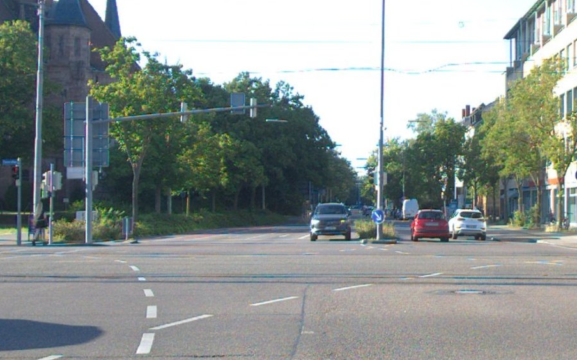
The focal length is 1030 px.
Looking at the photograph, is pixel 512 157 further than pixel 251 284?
Yes

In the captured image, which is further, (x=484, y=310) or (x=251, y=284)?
(x=251, y=284)

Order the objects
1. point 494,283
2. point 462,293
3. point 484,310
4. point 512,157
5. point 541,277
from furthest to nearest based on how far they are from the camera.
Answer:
1. point 512,157
2. point 541,277
3. point 494,283
4. point 462,293
5. point 484,310

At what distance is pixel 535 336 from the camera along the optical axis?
1070 centimetres

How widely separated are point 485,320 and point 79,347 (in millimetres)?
4667

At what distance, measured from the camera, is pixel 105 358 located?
9874 mm

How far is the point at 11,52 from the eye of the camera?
81559 millimetres

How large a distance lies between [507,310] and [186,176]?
65.8 m

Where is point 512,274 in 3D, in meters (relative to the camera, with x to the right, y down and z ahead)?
(4.57, 1.85, 20.77)

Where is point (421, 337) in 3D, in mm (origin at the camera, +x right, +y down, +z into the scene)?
(1414, 1599, 10885)

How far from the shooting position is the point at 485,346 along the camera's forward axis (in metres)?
10.2

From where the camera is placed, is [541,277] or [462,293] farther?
[541,277]

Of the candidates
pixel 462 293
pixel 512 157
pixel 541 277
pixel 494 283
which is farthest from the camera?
pixel 512 157

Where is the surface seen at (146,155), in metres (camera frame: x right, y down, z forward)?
(-9.57, -1.58, 71.34)

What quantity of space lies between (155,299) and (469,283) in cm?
600

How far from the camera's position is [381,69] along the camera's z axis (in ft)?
150

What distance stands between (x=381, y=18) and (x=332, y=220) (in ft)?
31.7

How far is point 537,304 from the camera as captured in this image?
14107 mm

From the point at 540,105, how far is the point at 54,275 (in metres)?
50.6

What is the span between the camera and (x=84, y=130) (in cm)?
4841

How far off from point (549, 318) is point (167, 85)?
58.3 meters

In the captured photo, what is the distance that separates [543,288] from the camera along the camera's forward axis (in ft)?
57.1

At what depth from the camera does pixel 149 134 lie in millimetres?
70944
